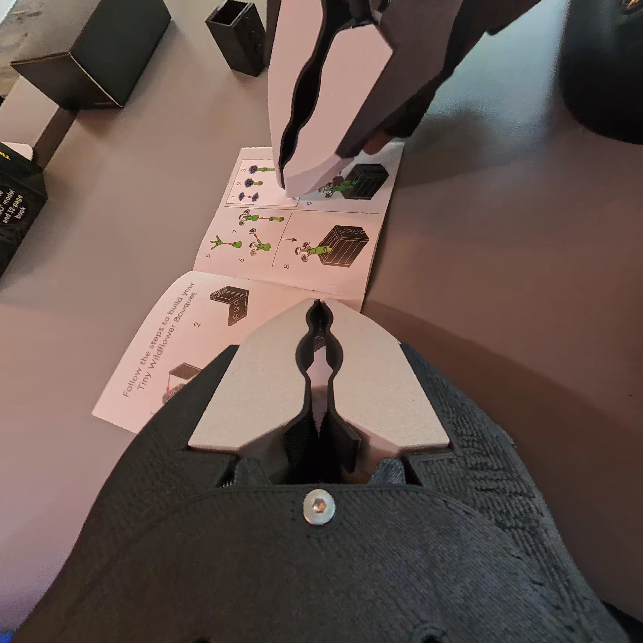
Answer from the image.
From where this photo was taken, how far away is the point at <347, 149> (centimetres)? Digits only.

12.0

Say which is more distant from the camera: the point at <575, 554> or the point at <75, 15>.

point at <75, 15>

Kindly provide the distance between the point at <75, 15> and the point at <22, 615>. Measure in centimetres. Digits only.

45.1

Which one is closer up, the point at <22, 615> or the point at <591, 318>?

point at <591, 318>

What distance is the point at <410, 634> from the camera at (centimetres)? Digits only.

3.6

